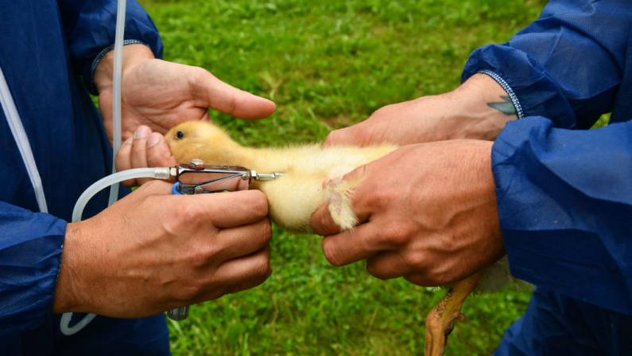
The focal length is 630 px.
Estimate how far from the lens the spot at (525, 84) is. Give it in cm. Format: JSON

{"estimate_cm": 31.2}

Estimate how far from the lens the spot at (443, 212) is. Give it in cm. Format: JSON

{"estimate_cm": 25.0}

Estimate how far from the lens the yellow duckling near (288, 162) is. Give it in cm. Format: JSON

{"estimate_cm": 32.2}

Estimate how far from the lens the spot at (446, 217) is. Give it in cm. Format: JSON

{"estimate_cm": 24.9}

